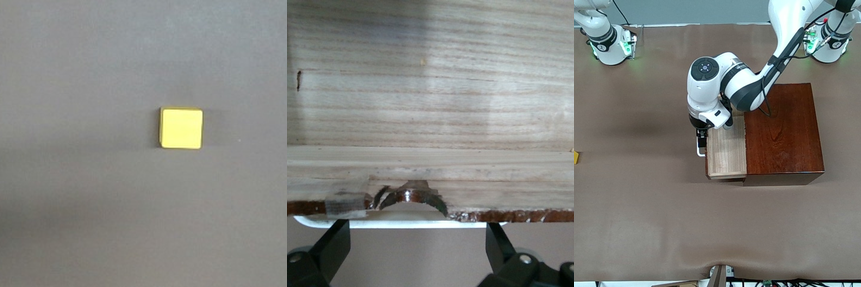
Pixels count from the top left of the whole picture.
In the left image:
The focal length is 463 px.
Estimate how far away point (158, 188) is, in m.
0.655
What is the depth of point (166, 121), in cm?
59.0
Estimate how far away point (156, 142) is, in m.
0.644
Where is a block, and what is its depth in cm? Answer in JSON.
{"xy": [181, 128], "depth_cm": 59.0}
